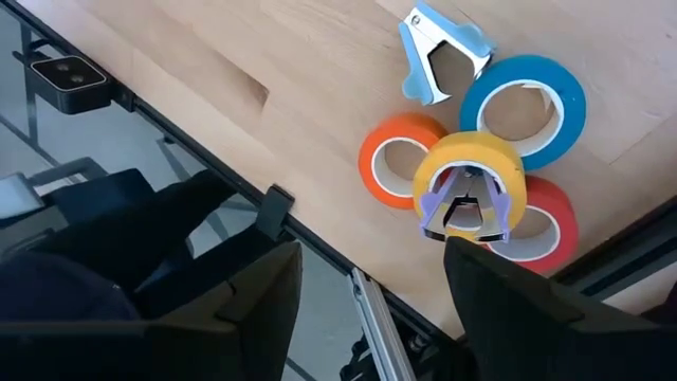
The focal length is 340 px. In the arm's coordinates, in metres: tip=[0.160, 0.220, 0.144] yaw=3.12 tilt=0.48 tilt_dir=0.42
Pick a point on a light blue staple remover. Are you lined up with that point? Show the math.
Light blue staple remover: at (434, 53)
Going straight down, the gripper lands at: (441, 134)
Offset right in the picture ≈ -0.019 m
Offset up in the picture ≈ 0.035 m
Picture right, in the arm's axes = (cos(yaw), sin(yaw)) = (cos(3.12), sin(3.12)) = (-1.000, 0.022)
Picture up, in the arm's axes = (-sin(yaw), cos(yaw)) = (-0.022, -1.000)
Move = offset right * picture right + offset up * picture up = -0.019 * (-1.000, 0.022) + 0.035 * (-0.022, -1.000) = (0.018, -0.035) m
New position = tip + move = (0.160, 0.220) + (0.018, -0.035) = (0.178, 0.185) m
Length of the move = sqrt(0.018^2 + (-0.035)^2) = 0.039 m
Lined up (within 0.02 m)? 0.039 >= 0.02, so no
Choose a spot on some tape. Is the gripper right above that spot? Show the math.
Tape: at (472, 168)
Going straight down, the gripper lands at: (441, 134)
Offset right in the picture ≈ 0.019 m
Offset up in the picture ≈ -0.015 m
Picture right, in the arm's axes = (cos(yaw), sin(yaw)) = (cos(3.12), sin(3.12)) = (-1.000, 0.022)
Picture up, in the arm's axes = (-sin(yaw), cos(yaw)) = (-0.022, -1.000)
Move = offset right * picture right + offset up * picture up = 0.019 * (-1.000, 0.022) + (-0.015) * (-0.022, -1.000) = (-0.019, 0.015) m
New position = tip + move = (0.160, 0.220) + (-0.019, 0.015) = (0.141, 0.235) m
Length of the move = sqrt((-0.019)^2 + 0.015^2) = 0.024 m
Lined up (within 0.02 m)? 0.024 >= 0.02, so no
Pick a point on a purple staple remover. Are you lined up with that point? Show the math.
Purple staple remover: at (463, 206)
Going straight down, the gripper lands at: (441, 134)
Offset right in the picture ≈ 0.020 m
Offset up in the picture ≈ -0.035 m
Picture right, in the arm's axes = (cos(yaw), sin(yaw)) = (cos(3.12), sin(3.12)) = (-1.000, 0.022)
Picture up, in the arm's axes = (-sin(yaw), cos(yaw)) = (-0.022, -1.000)
Move = offset right * picture right + offset up * picture up = 0.020 * (-1.000, 0.022) + (-0.035) * (-0.022, -1.000) = (-0.019, 0.035) m
New position = tip + move = (0.160, 0.220) + (-0.019, 0.035) = (0.141, 0.255) m
Length of the move = sqrt((-0.019)^2 + 0.035^2) = 0.040 m
Lined up (within 0.02 m)? 0.040 >= 0.02, so no
